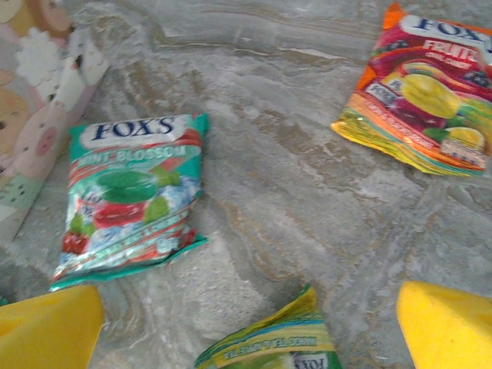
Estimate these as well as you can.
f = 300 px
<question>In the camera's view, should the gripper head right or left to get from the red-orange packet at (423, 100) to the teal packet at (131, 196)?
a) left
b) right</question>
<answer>a</answer>
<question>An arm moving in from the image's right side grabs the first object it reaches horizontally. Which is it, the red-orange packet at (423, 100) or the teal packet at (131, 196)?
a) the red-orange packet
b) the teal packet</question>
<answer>a</answer>
